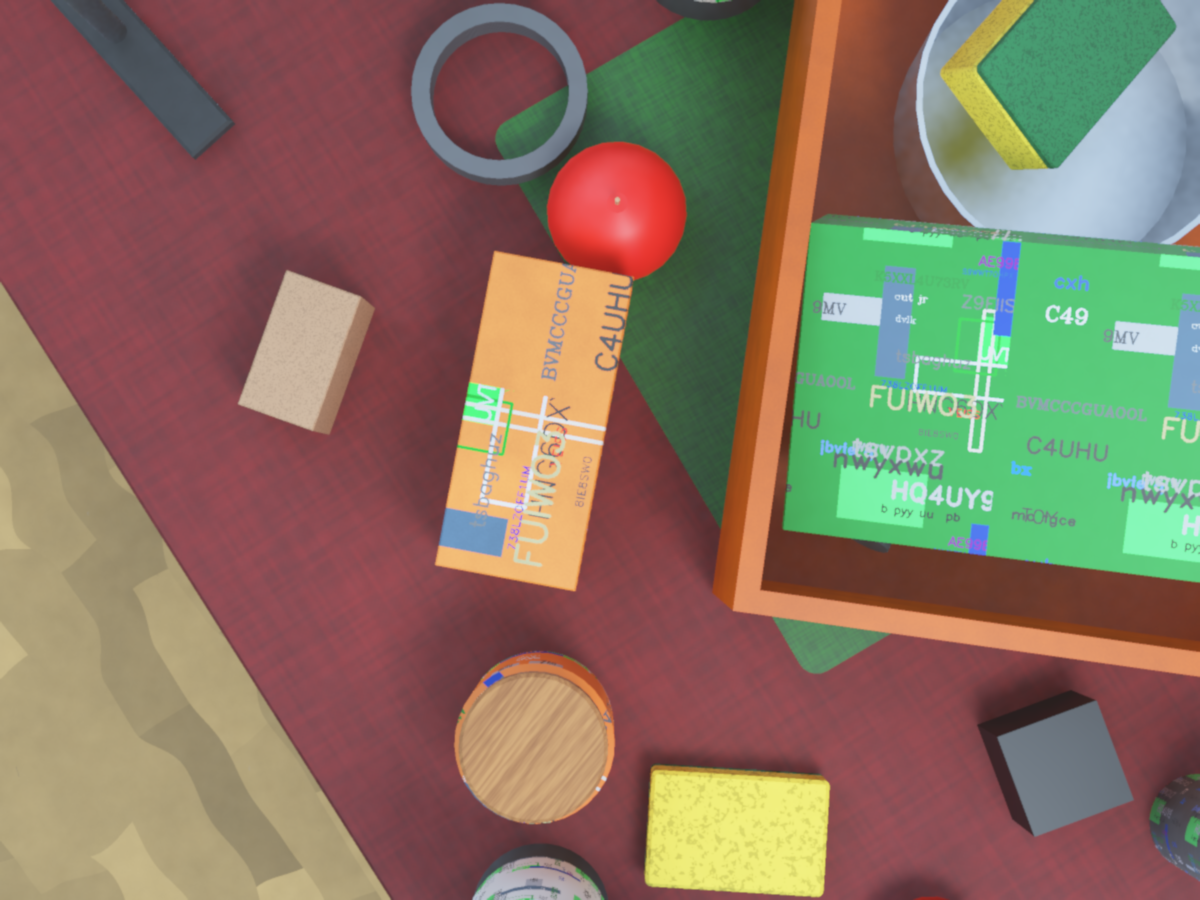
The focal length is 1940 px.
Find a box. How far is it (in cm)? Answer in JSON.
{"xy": [307, 353], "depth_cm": 101.3}
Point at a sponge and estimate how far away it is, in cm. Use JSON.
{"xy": [736, 830], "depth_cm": 104.0}
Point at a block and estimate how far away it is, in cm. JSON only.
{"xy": [1055, 762], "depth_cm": 101.5}
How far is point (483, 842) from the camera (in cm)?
106.9
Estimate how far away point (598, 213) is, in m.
1.01
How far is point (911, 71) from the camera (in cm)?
102.8
